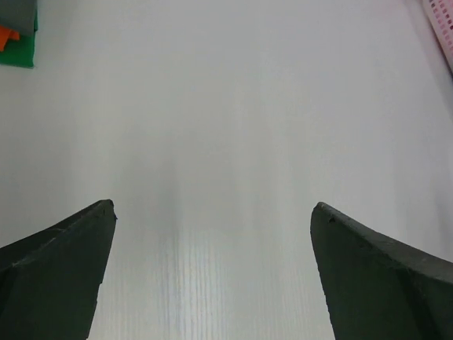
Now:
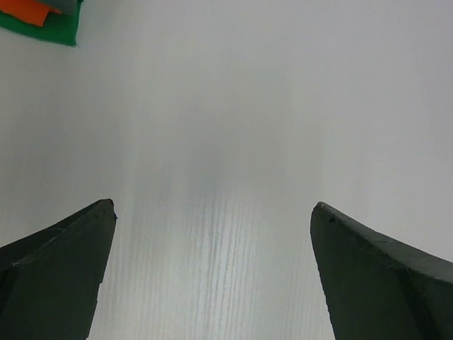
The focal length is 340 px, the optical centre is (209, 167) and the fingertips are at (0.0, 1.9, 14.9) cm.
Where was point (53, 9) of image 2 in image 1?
[13, 32]
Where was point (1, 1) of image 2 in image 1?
out of view
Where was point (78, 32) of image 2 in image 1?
[35, 54]
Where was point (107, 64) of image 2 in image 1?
[63, 81]
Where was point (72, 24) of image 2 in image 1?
[29, 46]
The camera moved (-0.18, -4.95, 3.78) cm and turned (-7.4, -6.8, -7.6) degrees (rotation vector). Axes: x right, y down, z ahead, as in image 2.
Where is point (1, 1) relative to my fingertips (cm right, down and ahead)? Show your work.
Same point in image 1: out of view, so can't triangulate
Depth ~ 20.5 cm
Right of the camera ~ -12.7 cm
Down from the camera ~ -10.1 cm
Offset = (right, down, depth) - fingertips = (-12.7, -10.1, 20.5) - (0.0, 1.9, 14.9) = (-12.7, -12.0, 5.6) cm
Is that point where the fingertips would close? no
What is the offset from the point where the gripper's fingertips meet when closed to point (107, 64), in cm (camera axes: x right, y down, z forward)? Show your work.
Same point in image 1: (63, 81)
Lens distortion: small
Corrected for the turn = (63, 81) rotated by (7.4, 6.8, 7.6) degrees = (119, 21)
Parallax in y = 21 - 64 = -43 px
Pixels from centre = 21 - 167 = -146 px
Depth = (focal length * move down - pixels from centre * move ahead) / parallax = (340 * (-4.95) - (-146) * 3.78) / (-43) = (-1683 - (-551.88)) / (-43) = -1131.12 / (-43) = 26.3 cm
Right of the camera = (x - centre x) * depth / focal length = (107 - 209) * 26.3 / 340 = -7.9 cm
Down from the camera = (y - centre y) * depth / focal length = (64 - 167) * 26.3 / 340 = -8.0 cm
Offset = (right, down, depth) - fingertips = (-7.9, -8.0, 26.3) - (0.0, 1.9, 14.9) = (-7.9, -9.9, 11.4) cm
Is that point where the fingertips would close? no
